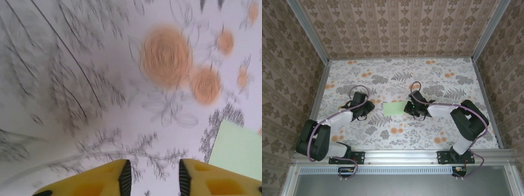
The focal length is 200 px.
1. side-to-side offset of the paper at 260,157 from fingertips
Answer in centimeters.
right: 10.9
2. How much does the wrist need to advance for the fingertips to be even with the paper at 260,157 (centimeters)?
8.2
